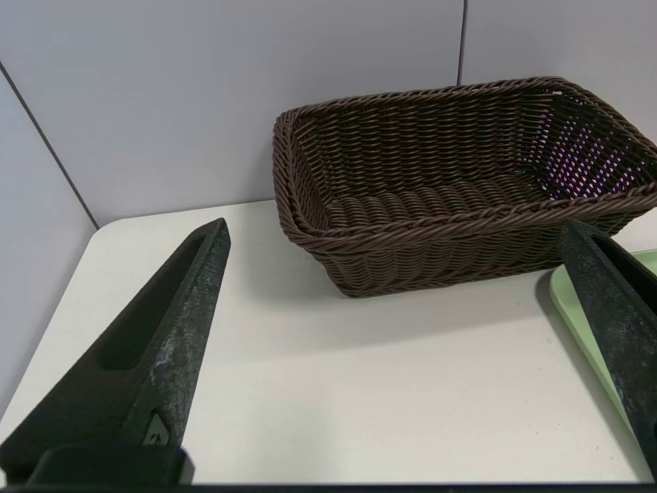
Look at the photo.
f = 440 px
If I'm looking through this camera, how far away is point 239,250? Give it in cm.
It's about 44.3 centimetres away.
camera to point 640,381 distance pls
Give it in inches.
Roughly 3.2 inches.
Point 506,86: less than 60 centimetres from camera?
Yep.
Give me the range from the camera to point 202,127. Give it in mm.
About 440 millimetres.
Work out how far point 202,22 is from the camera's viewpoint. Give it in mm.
I'd estimate 377 millimetres.
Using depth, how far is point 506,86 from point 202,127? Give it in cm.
They're about 30.0 centimetres apart.
